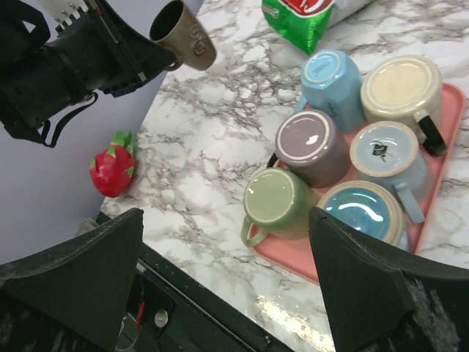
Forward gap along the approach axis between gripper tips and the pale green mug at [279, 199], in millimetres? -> 127 millimeters or so.
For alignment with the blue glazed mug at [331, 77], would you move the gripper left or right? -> Right, I think.
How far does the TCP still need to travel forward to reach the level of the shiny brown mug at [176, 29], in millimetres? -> 304 millimeters.
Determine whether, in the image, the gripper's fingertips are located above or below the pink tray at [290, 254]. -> The gripper's fingertips appear above the pink tray at [290, 254] in the image.
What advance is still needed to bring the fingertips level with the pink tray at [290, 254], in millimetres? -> Something like 101 millimeters.
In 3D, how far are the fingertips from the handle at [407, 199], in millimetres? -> Around 250 millimeters, I'd say.
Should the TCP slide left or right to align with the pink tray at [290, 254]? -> For the pink tray at [290, 254], it's right.
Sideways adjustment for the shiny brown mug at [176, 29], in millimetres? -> About 69 millimeters to the left.
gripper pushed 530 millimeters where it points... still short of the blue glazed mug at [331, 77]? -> No.
